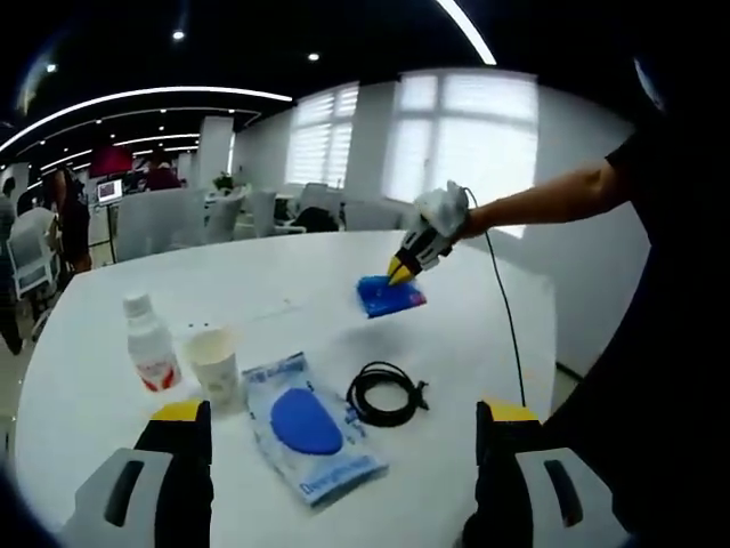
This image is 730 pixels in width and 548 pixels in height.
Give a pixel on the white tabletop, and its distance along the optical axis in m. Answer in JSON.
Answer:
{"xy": [480, 344], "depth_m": 0.522}

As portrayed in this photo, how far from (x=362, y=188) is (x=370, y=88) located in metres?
1.510

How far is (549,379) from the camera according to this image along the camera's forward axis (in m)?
0.400

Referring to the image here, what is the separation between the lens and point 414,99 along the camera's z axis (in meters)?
2.144

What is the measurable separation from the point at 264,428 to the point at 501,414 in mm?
286

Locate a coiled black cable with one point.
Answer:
(387,394)

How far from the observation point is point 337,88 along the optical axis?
2.782 m

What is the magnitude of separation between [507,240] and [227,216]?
8.100 ft

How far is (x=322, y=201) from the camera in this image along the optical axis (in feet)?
9.145

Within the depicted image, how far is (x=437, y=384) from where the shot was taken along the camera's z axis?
1.291ft

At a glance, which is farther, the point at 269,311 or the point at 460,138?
the point at 460,138

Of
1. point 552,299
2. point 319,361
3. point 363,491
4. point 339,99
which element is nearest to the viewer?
point 363,491

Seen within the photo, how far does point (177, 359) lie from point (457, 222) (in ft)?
1.747

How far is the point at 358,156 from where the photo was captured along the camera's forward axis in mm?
2852

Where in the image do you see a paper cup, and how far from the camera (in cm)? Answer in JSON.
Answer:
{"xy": [212, 363], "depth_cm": 25.3}

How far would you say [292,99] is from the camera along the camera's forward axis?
3.447 metres

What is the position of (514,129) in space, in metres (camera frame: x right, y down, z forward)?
(1.546, -1.532, 1.568)

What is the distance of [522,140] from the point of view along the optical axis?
61.20 inches

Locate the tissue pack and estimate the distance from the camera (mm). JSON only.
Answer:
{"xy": [390, 296], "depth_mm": 439}

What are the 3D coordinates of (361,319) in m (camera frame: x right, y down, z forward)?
(0.015, 0.071, 0.569)

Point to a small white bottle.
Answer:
[147,344]

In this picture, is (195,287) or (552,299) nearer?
(195,287)
